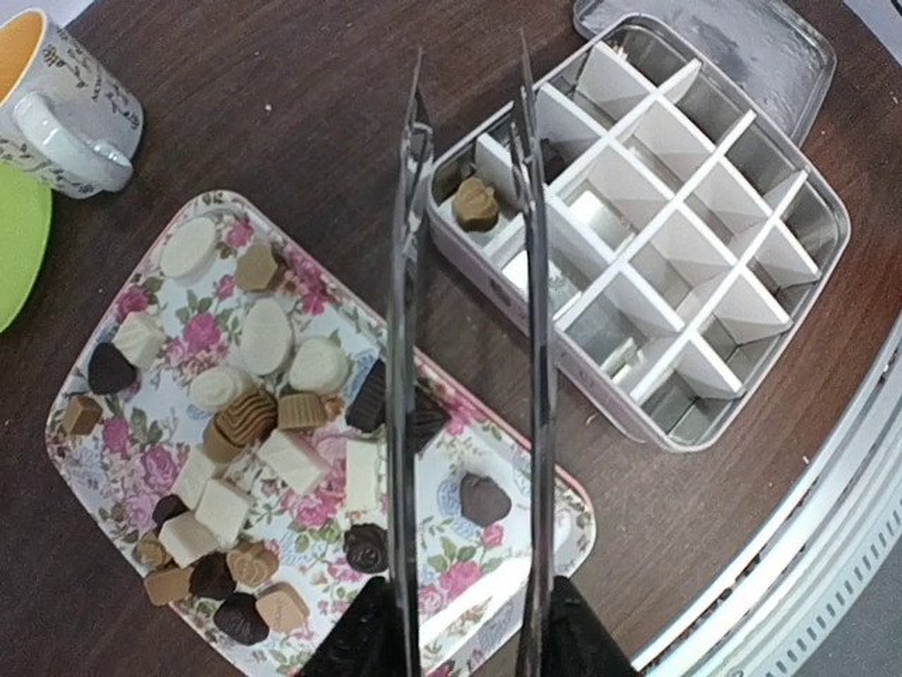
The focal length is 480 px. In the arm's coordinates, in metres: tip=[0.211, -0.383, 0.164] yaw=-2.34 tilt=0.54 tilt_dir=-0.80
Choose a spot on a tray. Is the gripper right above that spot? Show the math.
Tray: at (123, 466)
Where the gripper would land: (462, 492)
Error right in the image ≈ -0.213 m
Error up in the image ≈ -0.003 m
Image right, in the arm's axes = (cos(yaw), sin(yaw)) = (cos(-2.34), sin(-2.34)) = (-0.696, -0.718)
Image up, in the arm's axes = (-sin(yaw), cos(yaw)) = (0.718, -0.696)
Move = error right × image right + error up × image up = -0.213 × (-0.696, -0.718) + (-0.003) × (0.718, -0.696) = (0.146, 0.155) m
New position = tip + move = (0.211, -0.383) + (0.146, 0.155) = (0.357, -0.228) m
Length of the move = √(0.146² + 0.155²) = 0.213 m
Lined up (within 0.02 m)? 0.213 ≥ 0.02, so no
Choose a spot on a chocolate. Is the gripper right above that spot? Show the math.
Chocolate: at (364, 539)
Where the gripper would land: (462, 492)
Error right in the image ≈ -0.050 m
Error up in the image ≈ -0.027 m
Image right, in the arm's axes = (cos(yaw), sin(yaw)) = (cos(-2.34), sin(-2.34)) = (-0.696, -0.718)
Image up, in the arm's axes = (-sin(yaw), cos(yaw)) = (0.718, -0.696)
Move = error right × image right + error up × image up = -0.050 × (-0.696, -0.718) + (-0.027) × (0.718, -0.696) = (0.015, 0.055) m
New position = tip + move = (0.211, -0.383) + (0.015, 0.055) = (0.226, -0.328) m
Length of the move = √(0.015² + 0.055²) = 0.057 m
Lined up (within 0.02 m)? 0.057 ≥ 0.02, so no
